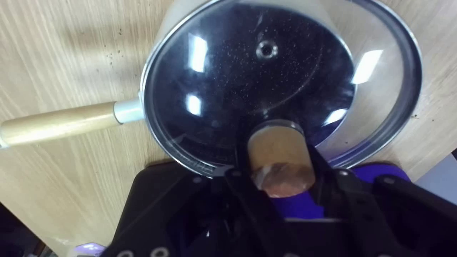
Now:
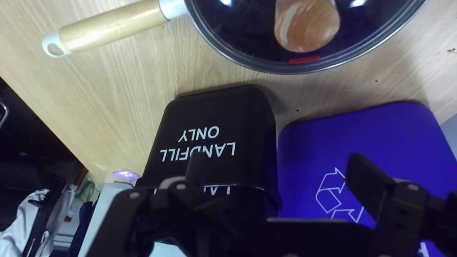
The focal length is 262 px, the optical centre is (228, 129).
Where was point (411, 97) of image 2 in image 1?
[383, 158]
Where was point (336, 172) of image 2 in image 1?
hidden
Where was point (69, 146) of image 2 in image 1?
[25, 221]
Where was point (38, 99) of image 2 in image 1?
out of view
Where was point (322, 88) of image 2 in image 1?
hidden
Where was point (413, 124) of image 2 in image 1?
hidden
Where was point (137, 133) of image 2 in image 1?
[103, 203]
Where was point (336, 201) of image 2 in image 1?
out of view
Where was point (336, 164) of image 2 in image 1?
hidden
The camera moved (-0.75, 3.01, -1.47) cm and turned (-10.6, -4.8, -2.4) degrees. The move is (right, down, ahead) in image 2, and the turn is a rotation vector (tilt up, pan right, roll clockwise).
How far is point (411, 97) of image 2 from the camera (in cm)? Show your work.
Match in image 1: (383, 158)
Lens distortion: small
With the camera's turn undone = (383, 158) rotated by (10.6, 4.8, 2.4) degrees = (413, 117)
Parallax in y = 117 - 97 = 20 px
Pixels from centre = 117 - 129 = -12 px
Depth = (focal length * move down - pixels from centre * move ahead) / parallax = (262 * 3.01 - (-12) * (-1.47)) / 20 = (788.62 - 17.64) / 20 = 770.98 / 20 = 38.5 cm
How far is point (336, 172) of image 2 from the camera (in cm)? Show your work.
Match in image 1: hidden, so can't triangulate
Estimated depth: about 36.5 cm
